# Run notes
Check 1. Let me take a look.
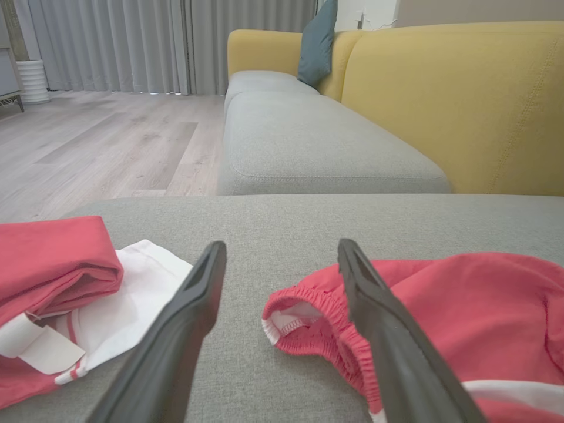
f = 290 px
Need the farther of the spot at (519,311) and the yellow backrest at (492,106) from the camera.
the yellow backrest at (492,106)
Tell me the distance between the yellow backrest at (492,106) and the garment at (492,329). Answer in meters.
0.636 m
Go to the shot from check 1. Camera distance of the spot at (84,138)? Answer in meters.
1.815 m
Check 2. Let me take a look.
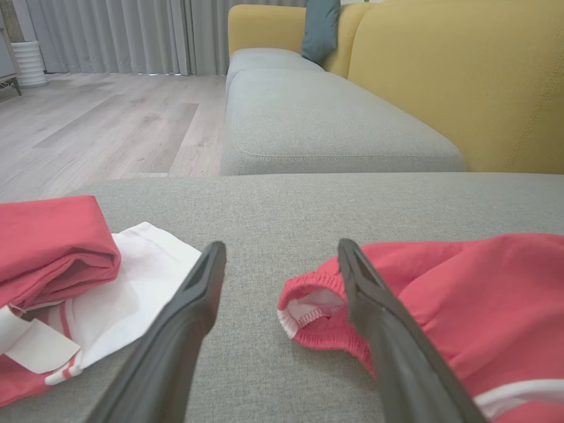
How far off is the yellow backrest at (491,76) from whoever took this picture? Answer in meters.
0.647 m
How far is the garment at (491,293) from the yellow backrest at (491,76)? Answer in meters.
0.683 m
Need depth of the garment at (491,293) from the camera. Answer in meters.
0.176 m
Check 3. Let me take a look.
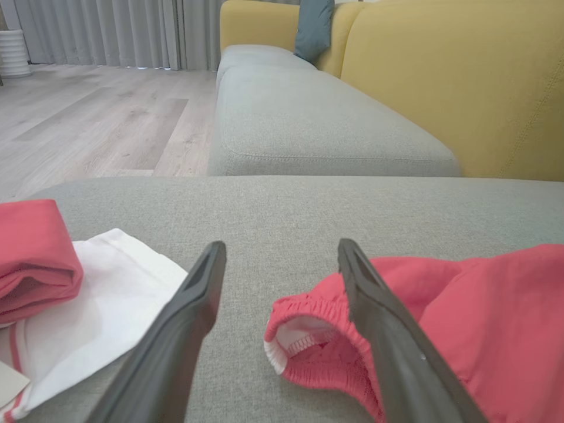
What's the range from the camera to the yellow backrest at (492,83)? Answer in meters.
0.622 m
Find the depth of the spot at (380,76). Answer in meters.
1.095 m
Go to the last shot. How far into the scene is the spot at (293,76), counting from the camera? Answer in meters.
1.164 m
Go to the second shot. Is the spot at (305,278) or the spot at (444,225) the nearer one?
the spot at (305,278)
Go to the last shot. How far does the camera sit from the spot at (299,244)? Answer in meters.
0.266 m
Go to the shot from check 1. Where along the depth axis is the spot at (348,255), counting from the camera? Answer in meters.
0.095 m
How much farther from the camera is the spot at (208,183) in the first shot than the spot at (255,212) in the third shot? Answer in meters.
1.039 m
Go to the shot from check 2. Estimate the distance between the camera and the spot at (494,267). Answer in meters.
0.187 m
